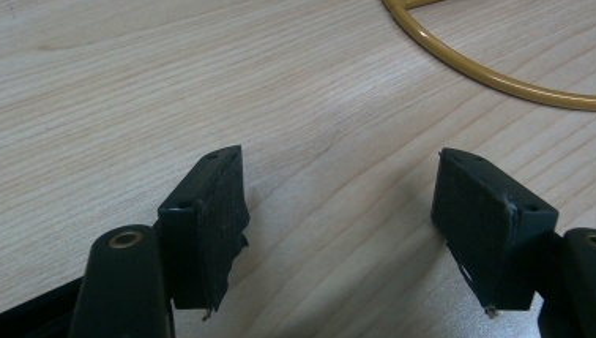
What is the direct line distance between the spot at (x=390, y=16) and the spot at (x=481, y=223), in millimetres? Approximately 151 mm
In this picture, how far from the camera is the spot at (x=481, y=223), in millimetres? Approximately 82 mm
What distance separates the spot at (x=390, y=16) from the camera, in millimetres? Approximately 194 mm
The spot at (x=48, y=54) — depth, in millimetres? Approximately 187 mm
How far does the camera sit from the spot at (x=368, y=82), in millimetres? Approximately 175 mm
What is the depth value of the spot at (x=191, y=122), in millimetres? Approximately 167 mm
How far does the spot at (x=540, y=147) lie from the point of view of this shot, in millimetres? Approximately 158 mm
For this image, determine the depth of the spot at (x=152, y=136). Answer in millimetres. Approximately 165 mm
